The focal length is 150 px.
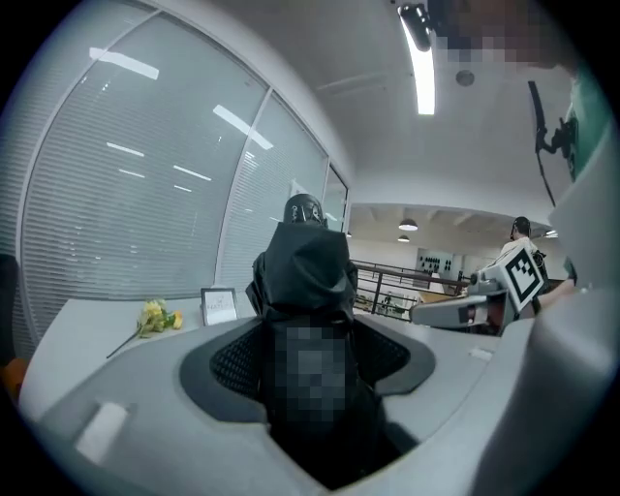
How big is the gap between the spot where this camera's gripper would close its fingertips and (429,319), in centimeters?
14.8

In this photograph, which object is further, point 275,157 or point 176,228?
point 275,157

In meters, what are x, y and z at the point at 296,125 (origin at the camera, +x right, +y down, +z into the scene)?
(-0.135, -1.222, 1.229)

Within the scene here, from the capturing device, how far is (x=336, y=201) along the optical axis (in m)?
2.33

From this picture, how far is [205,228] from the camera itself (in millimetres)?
729

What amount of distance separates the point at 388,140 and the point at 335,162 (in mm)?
1552

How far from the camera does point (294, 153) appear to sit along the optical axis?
1.27 metres

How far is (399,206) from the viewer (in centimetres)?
234.7

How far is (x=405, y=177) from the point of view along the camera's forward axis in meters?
2.27

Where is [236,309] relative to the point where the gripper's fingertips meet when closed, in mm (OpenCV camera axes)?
(-336, 231, 475)

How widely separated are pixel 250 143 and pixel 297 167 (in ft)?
1.83

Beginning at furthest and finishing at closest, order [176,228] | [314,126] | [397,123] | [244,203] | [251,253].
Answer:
[397,123]
[314,126]
[251,253]
[244,203]
[176,228]

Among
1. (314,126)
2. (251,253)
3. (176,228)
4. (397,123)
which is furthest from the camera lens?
(397,123)

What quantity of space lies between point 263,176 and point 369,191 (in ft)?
7.28

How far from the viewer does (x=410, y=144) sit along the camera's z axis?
223.1cm

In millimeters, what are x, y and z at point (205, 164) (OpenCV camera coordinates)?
(-591, -465, 660)

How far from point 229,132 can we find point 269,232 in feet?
2.55

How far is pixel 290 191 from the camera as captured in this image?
130.0 centimetres

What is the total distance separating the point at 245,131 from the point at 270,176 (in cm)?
38.9

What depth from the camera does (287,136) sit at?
1.15 metres

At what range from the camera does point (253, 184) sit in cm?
96.2

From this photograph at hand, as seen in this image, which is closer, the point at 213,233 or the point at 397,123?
the point at 213,233

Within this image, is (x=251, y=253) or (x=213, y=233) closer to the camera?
(x=213, y=233)

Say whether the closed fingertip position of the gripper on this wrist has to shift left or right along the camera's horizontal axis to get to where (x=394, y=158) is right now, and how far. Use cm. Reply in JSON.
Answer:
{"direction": "right", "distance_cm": 166.6}

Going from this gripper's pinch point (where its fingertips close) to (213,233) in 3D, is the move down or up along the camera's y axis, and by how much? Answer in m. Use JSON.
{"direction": "up", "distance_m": 0.126}

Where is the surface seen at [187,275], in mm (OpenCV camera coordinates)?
(-678, 163, 660)

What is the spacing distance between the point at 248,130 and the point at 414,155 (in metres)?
2.95
